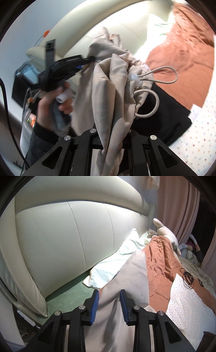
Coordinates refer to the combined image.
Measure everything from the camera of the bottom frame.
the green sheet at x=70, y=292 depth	0.343 metres
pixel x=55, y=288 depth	0.284 metres
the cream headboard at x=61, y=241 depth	0.234 metres
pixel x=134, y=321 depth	0.060 metres
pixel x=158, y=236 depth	0.630 metres
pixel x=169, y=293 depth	0.433 metres
